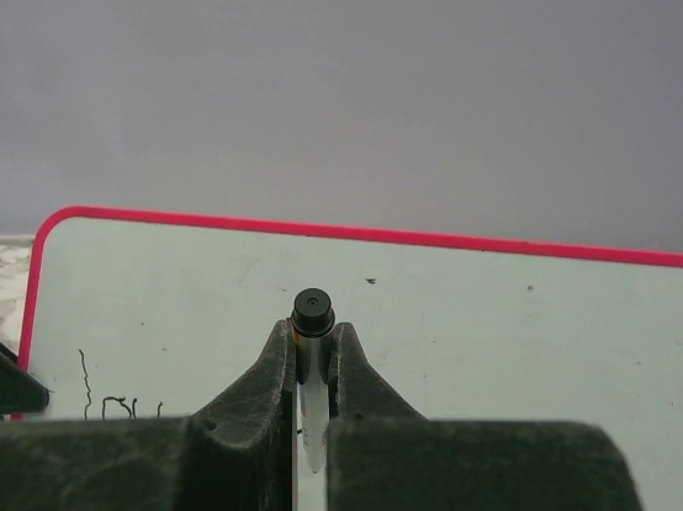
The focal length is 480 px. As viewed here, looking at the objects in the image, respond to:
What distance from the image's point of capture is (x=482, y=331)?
0.210 meters

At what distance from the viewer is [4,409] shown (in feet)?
0.785

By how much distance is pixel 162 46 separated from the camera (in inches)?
21.89

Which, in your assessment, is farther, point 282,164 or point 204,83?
point 282,164

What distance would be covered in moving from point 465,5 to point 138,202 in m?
0.487

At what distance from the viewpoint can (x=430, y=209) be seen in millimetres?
623

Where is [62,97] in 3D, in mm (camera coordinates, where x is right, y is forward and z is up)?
(-352, 609, 199)

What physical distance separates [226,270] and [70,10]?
1.598 ft

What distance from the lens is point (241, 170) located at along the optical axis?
0.631 metres

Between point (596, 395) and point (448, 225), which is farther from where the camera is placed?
point (448, 225)

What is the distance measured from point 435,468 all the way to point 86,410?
0.265m

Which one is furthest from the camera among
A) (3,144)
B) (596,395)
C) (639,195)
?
(3,144)

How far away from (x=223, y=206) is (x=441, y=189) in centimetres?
29.4

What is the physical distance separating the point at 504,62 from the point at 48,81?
0.543 metres

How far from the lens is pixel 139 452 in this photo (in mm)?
34

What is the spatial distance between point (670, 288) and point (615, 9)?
1.293 feet

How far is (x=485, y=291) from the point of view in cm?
21.2

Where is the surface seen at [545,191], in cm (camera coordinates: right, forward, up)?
(24.7, 58.6, 7.8)

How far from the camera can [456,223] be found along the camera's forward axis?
0.629 m

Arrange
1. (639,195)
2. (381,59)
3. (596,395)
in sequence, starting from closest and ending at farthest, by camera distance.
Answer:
(596,395), (381,59), (639,195)

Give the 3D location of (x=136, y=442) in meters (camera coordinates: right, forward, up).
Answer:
(-0.015, 0.035, -0.014)

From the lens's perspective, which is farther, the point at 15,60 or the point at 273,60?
the point at 15,60

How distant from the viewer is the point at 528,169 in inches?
22.61
